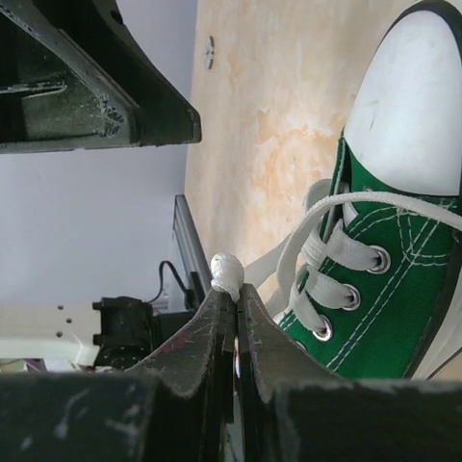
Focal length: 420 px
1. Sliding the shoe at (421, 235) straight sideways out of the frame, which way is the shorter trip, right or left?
right
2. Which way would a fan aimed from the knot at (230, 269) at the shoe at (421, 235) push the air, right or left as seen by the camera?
right
